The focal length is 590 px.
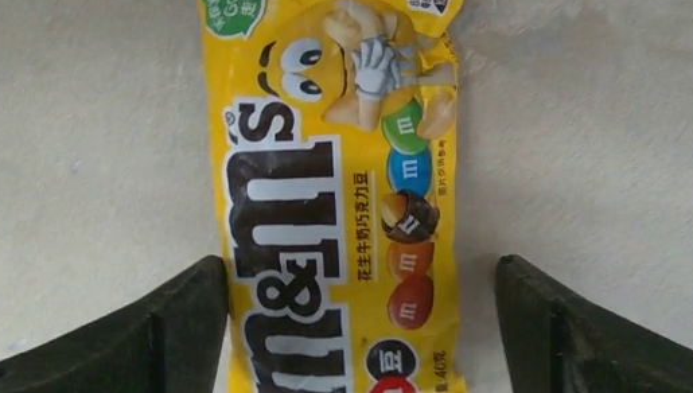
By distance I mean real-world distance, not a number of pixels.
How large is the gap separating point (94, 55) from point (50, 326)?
0.078 m

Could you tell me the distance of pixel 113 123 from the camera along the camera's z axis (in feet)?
0.508

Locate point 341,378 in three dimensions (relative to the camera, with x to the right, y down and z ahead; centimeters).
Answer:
(-0.1, 4.5, 14.5)

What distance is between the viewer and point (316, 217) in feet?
0.435

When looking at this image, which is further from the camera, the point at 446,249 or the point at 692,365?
the point at 446,249

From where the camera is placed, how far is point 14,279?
0.551 feet

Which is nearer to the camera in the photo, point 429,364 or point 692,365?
point 692,365

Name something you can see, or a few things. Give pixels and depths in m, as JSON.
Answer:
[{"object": "loose packet", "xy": [346, 164], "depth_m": 0.130}]

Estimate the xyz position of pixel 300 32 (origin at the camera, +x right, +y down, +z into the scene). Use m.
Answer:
(-0.010, -0.035, 0.127)

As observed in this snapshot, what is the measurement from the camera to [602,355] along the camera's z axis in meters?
0.082

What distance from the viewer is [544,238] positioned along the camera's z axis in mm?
148

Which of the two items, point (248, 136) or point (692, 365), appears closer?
point (692, 365)

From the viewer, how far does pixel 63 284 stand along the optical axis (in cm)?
16.6

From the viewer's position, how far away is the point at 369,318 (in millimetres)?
139

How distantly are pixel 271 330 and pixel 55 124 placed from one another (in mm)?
79

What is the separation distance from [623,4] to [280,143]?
0.086m

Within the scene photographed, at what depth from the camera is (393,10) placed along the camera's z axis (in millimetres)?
127

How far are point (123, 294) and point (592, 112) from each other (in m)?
0.134
